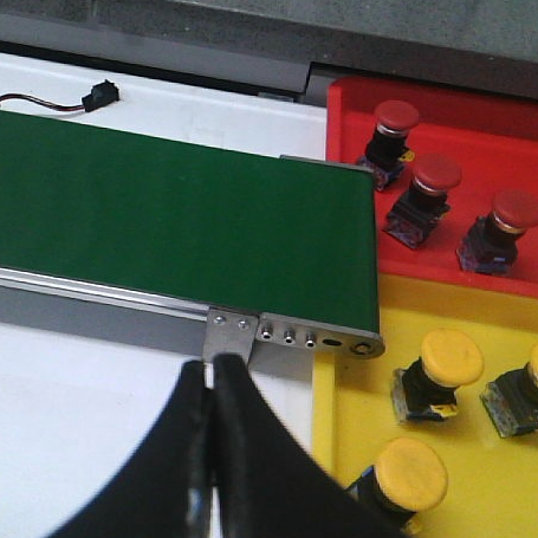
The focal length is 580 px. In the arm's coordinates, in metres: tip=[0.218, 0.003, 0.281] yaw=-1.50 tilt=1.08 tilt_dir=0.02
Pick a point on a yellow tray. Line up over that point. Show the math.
Yellow tray: at (519, 488)
Where the gripper would land: below the picture
Gap right in the picture: about 0.218 m
Gap up in the picture: about 0.079 m
Picture right, in the arm's axes = (cos(yaw), sin(yaw)) = (cos(-1.50), sin(-1.50)) = (0.071, -0.997)
Picture up, in the arm's axes = (-sin(yaw), cos(yaw)) = (0.997, 0.071)
Move = gap right * picture right + gap up * picture up = 0.218 * (0.071, -0.997) + 0.079 * (0.997, 0.071) = (0.094, -0.212) m
Goal = tip + move = (0.218, 0.003) + (0.094, -0.212) = (0.312, -0.209) m
Distance to move = sqrt(0.094^2 + (-0.212)^2) = 0.232 m
Already lined up (within 0.02 m)? 0.232 >= 0.02, so no
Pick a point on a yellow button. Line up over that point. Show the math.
Yellow button: at (412, 473)
Where the gripper would land: below the picture
Gap right in the picture: about 0.117 m
Gap up in the picture: about 0.059 m
Picture right, in the arm's axes = (cos(yaw), sin(yaw)) = (cos(-1.50), sin(-1.50)) = (0.071, -0.997)
Picture up, in the arm's axes = (-sin(yaw), cos(yaw)) = (0.997, 0.071)
Move = gap right * picture right + gap up * picture up = 0.117 * (0.071, -0.997) + 0.059 * (0.997, 0.071) = (0.067, -0.112) m
Goal = tip + move = (0.218, 0.003) + (0.067, -0.112) = (0.285, -0.109) m
Distance to move = sqrt(0.067^2 + (-0.112)^2) = 0.131 m
Already lined up (within 0.02 m)? 0.131 >= 0.02, so no
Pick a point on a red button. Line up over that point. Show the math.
Red button: at (395, 115)
Where the gripper would land: below the picture
Gap right in the picture: about 0.171 m
Gap up in the picture: about 0.357 m
Picture right, in the arm's axes = (cos(yaw), sin(yaw)) = (cos(-1.50), sin(-1.50)) = (0.071, -0.997)
Picture up, in the arm's axes = (-sin(yaw), cos(yaw)) = (0.997, 0.071)
Move = gap right * picture right + gap up * picture up = 0.171 * (0.071, -0.997) + 0.357 * (0.997, 0.071) = (0.368, -0.145) m
Goal = tip + move = (0.218, 0.003) + (0.368, -0.145) = (0.586, -0.142) m
Distance to move = sqrt(0.368^2 + (-0.145)^2) = 0.396 m
Already lined up (within 0.02 m)? 0.396 >= 0.02, so no
